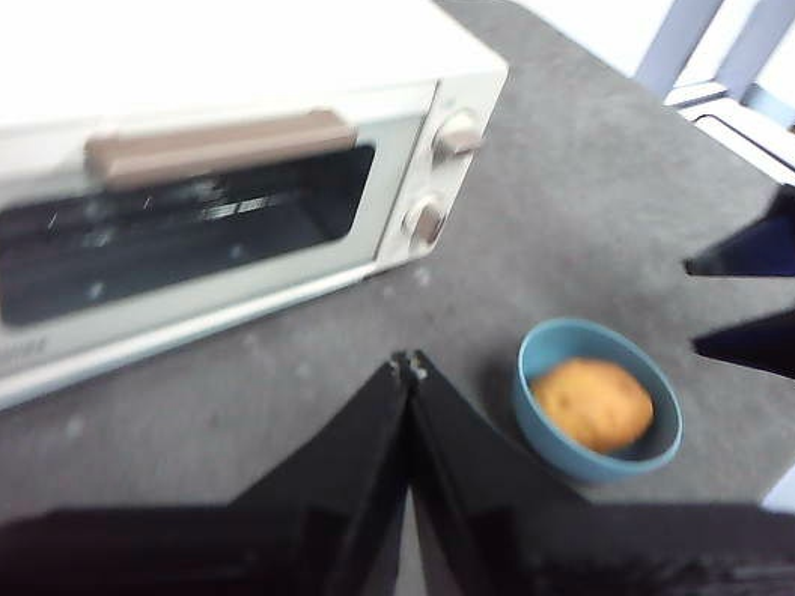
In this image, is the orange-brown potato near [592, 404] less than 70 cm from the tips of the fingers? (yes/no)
yes

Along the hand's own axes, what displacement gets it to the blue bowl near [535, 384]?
9.2 cm to the right; 20.4 cm down; 32.2 cm forward

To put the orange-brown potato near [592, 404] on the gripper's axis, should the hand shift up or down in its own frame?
down

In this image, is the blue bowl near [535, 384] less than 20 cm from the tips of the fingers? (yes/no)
no

